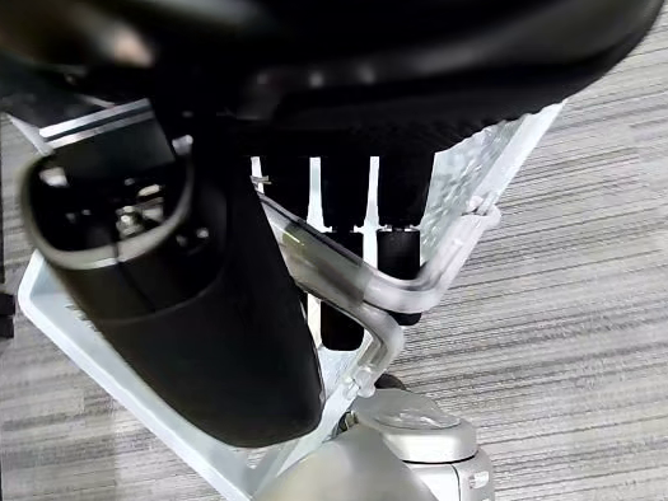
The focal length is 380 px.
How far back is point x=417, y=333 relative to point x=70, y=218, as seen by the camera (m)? 0.554
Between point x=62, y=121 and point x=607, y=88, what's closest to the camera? point x=62, y=121
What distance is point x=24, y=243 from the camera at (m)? 0.692
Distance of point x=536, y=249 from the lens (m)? 0.618
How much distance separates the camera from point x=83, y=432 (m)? 0.612
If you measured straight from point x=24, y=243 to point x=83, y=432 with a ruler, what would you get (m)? 0.362
